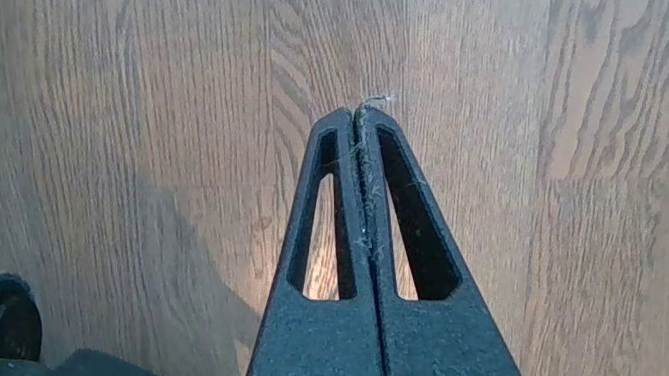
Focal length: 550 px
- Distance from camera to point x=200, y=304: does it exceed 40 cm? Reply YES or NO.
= YES
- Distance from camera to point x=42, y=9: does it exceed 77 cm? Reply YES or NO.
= NO
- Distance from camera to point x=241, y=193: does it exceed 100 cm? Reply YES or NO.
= NO
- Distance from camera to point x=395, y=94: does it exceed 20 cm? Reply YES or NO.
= YES
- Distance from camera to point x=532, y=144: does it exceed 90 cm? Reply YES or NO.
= NO
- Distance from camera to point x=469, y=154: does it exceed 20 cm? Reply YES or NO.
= YES
